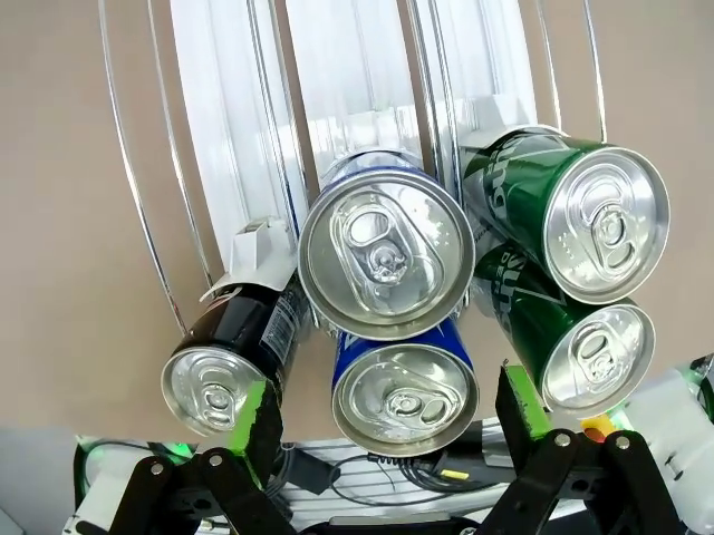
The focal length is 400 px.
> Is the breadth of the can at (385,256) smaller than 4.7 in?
yep
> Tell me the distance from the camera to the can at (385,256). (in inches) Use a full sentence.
The estimated depth of the can at (385,256) from the camera is 4.5 in.
